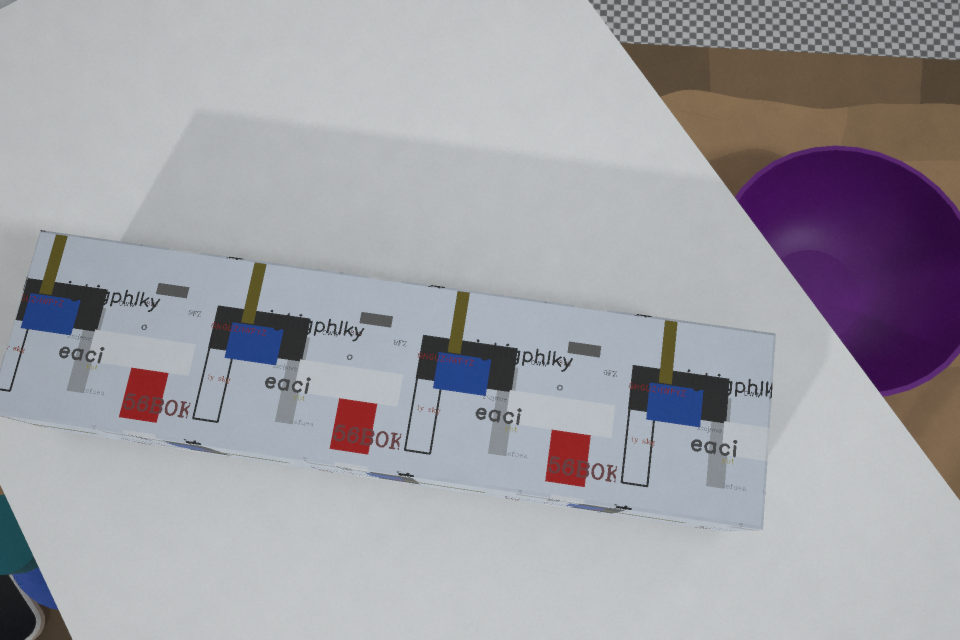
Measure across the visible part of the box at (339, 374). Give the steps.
Physical span ~ 18.7 cm
Edge pixels: (12, 328), (768, 435)
Span in the image = sqrt((768 - 12)**2 + (435 - 328)**2) = 764 px
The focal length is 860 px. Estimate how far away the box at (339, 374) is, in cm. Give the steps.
Distance = focal length * physical span / span in the image = 860 * 18.7 / 764 = 21.0 cm
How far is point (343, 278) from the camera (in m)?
0.216
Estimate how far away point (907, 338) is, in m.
0.529
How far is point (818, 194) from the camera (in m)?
0.550
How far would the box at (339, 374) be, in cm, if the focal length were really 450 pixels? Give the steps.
Distance = focal length * physical span / span in the image = 450 * 18.7 / 764 = 11.0 cm
